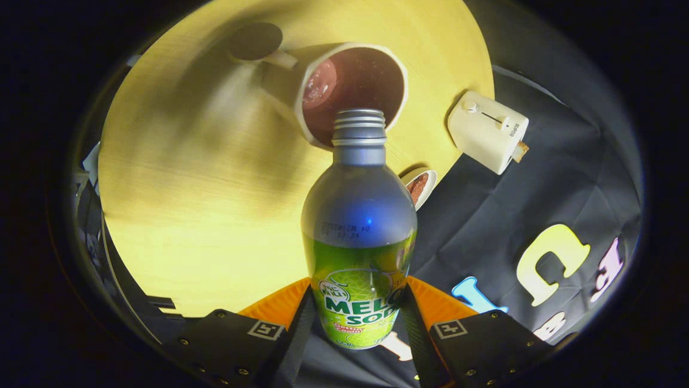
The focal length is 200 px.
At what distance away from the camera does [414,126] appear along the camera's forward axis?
344 mm

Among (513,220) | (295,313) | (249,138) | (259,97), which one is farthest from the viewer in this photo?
(513,220)

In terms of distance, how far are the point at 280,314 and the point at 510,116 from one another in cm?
53.7

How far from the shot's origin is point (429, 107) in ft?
1.055

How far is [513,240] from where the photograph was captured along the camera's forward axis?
0.471 metres

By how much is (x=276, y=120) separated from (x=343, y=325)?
237 mm

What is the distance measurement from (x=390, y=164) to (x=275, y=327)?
1.230 feet

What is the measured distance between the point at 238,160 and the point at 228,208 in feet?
0.282

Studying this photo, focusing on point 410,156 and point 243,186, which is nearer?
point 243,186

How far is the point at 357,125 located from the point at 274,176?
0.656 feet

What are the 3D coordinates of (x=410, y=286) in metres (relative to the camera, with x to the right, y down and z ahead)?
(0.044, 0.072, 0.114)

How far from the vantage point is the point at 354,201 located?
0.086 metres

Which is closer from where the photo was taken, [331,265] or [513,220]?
[331,265]

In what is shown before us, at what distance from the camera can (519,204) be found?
481 mm

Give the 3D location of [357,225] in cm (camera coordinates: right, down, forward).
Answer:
(0.5, 1.6, 8.4)

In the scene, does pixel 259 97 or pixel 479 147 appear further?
pixel 479 147

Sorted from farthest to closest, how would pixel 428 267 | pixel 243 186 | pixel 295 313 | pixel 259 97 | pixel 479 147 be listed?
pixel 428 267
pixel 479 147
pixel 243 186
pixel 259 97
pixel 295 313

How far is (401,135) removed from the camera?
34.1 cm

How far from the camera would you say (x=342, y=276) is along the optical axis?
3.60 inches

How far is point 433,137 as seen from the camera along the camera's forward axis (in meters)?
0.409

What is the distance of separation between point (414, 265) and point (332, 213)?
0.705 meters

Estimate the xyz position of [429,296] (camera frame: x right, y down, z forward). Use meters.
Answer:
(0.052, 0.074, 0.098)

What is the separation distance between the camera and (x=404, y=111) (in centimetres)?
29.7
